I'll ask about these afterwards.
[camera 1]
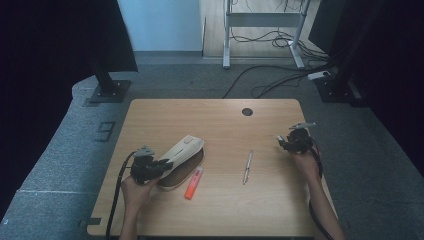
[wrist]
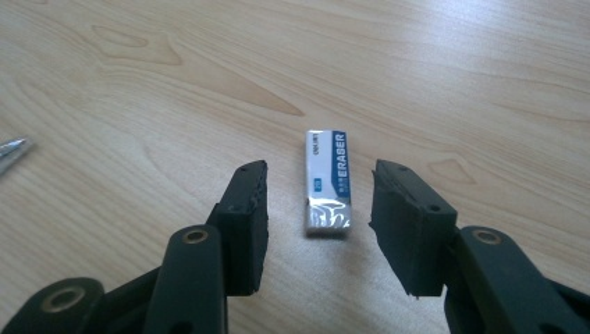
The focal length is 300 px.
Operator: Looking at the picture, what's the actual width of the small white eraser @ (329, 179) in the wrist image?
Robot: 1.7 centimeters
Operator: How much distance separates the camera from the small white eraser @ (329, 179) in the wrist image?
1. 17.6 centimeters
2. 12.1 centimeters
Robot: 2. 12.1 centimeters
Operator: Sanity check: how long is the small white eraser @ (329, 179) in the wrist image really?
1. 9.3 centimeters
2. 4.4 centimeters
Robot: 2. 4.4 centimeters
